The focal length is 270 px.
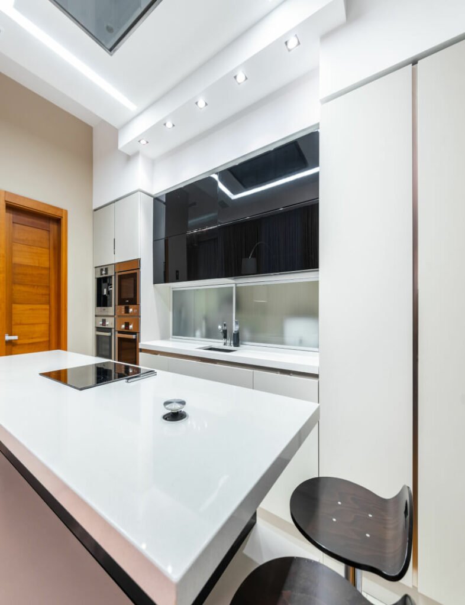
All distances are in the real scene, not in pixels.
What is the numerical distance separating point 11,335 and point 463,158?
148 inches

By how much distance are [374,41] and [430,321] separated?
1524 millimetres

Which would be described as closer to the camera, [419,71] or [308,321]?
[419,71]

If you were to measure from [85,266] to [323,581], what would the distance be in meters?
3.60

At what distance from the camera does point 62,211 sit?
314cm

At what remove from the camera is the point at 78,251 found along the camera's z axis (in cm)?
332

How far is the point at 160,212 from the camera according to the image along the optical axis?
301 centimetres

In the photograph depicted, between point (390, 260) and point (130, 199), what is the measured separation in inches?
107

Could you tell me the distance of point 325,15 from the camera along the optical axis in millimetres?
1524

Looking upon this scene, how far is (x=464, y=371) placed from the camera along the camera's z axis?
1221mm

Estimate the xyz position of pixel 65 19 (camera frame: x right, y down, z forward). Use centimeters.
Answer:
(-106, -180, 172)

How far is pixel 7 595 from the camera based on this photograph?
3.15 feet

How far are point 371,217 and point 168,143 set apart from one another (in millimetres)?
2255

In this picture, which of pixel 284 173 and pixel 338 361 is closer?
pixel 338 361

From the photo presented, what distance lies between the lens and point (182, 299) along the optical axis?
127 inches

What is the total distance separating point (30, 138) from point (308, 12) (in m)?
2.91

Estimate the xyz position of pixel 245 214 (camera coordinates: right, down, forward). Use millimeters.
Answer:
(113, -748, 2301)

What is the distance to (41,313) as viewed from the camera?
306 centimetres

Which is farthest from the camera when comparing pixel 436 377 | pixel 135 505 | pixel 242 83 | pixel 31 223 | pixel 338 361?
pixel 31 223

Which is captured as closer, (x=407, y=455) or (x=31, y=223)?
(x=407, y=455)

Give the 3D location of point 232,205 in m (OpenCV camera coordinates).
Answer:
(0.00, -0.86, 2.39)

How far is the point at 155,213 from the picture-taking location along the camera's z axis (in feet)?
10.0

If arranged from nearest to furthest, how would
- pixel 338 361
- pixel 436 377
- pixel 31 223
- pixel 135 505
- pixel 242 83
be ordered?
pixel 135 505
pixel 436 377
pixel 338 361
pixel 242 83
pixel 31 223
